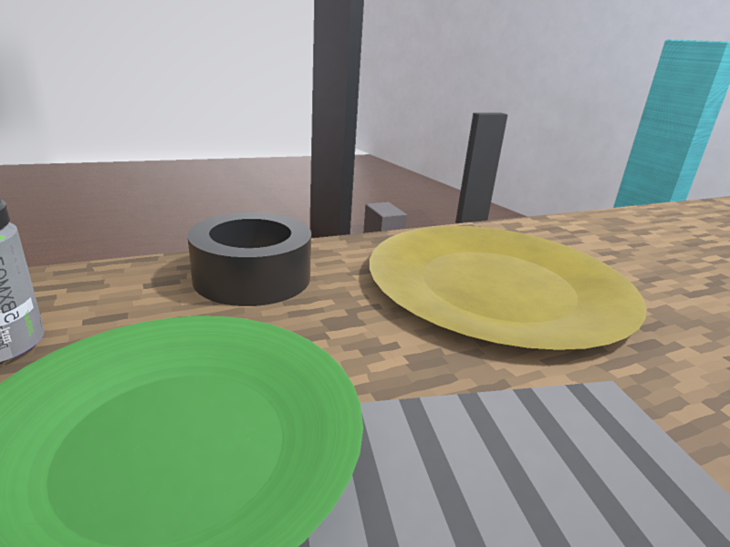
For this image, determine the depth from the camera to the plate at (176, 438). 27.7cm.
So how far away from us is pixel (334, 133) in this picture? 237.6cm.
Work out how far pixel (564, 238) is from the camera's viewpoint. 63.7cm.
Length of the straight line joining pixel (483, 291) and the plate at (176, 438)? 30.9cm.
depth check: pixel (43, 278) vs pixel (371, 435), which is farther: Pixel (43, 278).
